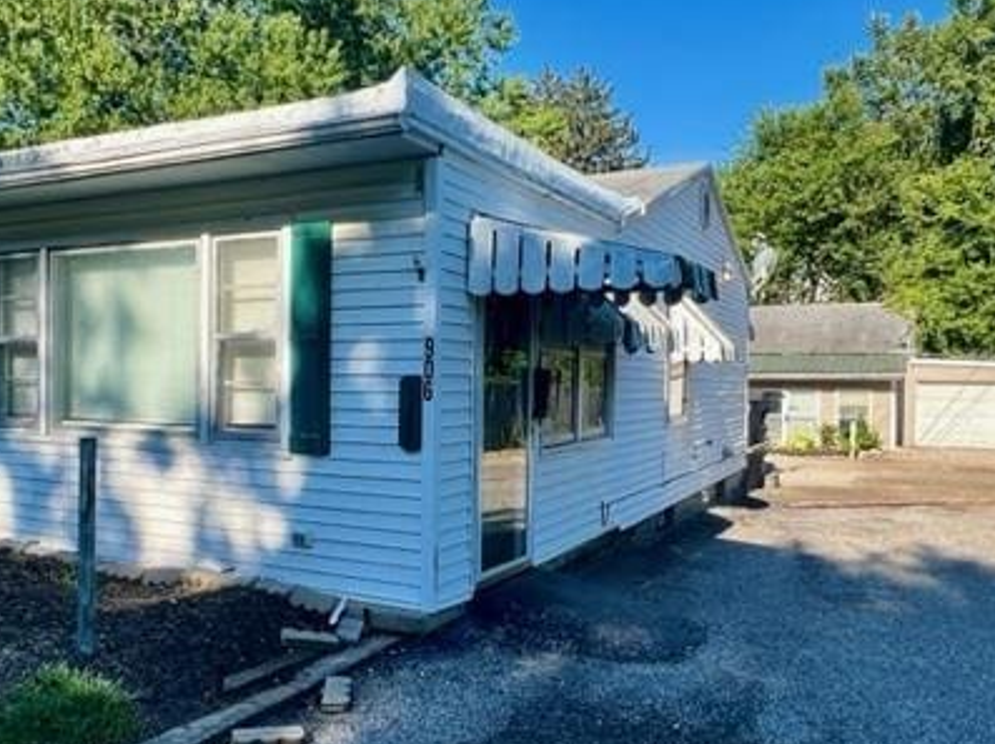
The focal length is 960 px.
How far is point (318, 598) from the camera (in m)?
6.395
